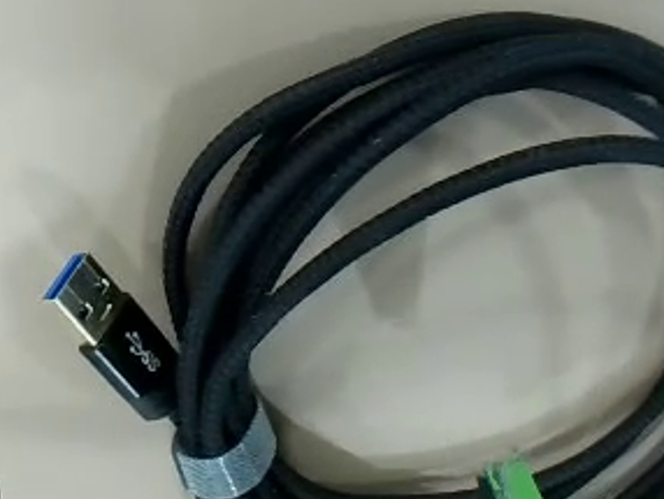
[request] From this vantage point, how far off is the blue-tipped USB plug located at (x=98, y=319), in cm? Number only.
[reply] 14
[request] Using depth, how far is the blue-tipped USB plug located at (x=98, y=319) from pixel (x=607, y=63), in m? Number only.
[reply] 0.10
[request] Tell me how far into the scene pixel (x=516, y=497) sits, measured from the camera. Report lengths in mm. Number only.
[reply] 127
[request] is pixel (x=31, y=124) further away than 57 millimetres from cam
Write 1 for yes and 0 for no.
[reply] 1
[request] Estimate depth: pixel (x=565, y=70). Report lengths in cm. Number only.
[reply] 14
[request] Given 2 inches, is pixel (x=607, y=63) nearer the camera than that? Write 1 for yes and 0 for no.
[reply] 0
